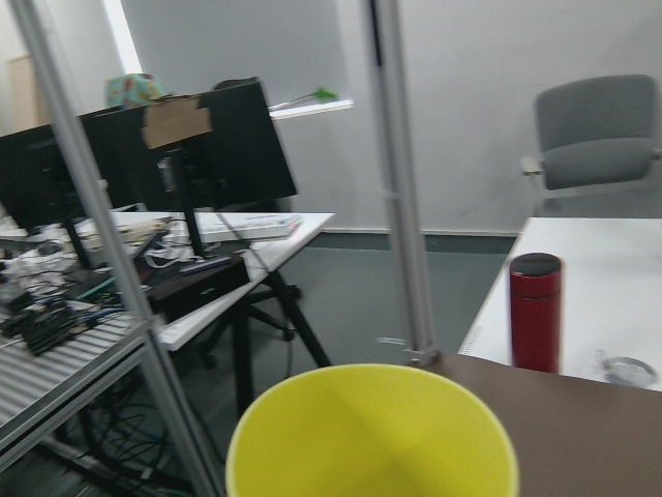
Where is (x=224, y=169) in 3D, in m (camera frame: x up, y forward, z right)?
(0.219, 1.297, -0.286)

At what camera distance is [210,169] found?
1302 millimetres

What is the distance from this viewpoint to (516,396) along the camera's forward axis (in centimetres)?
54.5

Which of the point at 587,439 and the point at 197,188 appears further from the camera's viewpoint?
the point at 197,188

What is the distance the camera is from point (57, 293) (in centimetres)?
127.6

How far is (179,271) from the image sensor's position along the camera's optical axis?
116.9 cm

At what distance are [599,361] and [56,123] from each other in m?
0.944

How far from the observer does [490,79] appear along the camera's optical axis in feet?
7.525

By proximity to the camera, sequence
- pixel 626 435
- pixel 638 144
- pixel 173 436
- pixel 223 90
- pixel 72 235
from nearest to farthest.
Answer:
pixel 626 435 → pixel 173 436 → pixel 223 90 → pixel 72 235 → pixel 638 144

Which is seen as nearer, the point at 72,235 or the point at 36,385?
the point at 36,385

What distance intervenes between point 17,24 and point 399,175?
0.649 meters

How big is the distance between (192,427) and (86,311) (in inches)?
13.90

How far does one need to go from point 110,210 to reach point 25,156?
2.546 ft

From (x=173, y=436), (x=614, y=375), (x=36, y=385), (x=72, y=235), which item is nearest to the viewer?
(x=614, y=375)

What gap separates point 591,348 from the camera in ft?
2.380

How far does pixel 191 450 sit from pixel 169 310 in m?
0.326

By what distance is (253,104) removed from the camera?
1199 millimetres

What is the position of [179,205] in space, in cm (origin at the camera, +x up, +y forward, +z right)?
(12.2, 130.5, -41.2)

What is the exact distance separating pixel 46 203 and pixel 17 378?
802 millimetres

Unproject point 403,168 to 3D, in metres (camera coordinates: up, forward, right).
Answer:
(0.102, 0.598, 0.091)

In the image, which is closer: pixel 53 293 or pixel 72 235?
pixel 53 293

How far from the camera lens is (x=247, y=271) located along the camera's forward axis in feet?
3.953

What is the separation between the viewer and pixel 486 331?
77.1 centimetres
